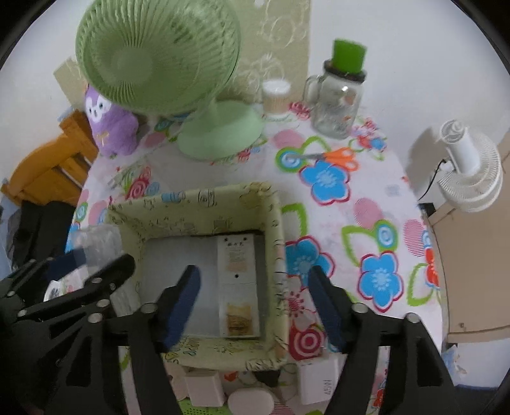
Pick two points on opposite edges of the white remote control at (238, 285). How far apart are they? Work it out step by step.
Real size ≈ 4.5 cm
Endpoints: (217, 287), (257, 285)
Size in pixels = √((257 − 217)² + (287 − 285)²) = 40 px
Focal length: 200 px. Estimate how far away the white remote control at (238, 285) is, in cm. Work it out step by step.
Depth = focal length × real size ÷ size in pixels = 200 × 4.5 ÷ 40 = 22.5 cm
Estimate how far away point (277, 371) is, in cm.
18.4
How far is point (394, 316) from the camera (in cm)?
19.6
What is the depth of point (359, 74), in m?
0.211
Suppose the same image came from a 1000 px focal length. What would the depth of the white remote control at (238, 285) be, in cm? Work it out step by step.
Depth = focal length × real size ÷ size in pixels = 1000 × 4.5 ÷ 40 = 112.5 cm
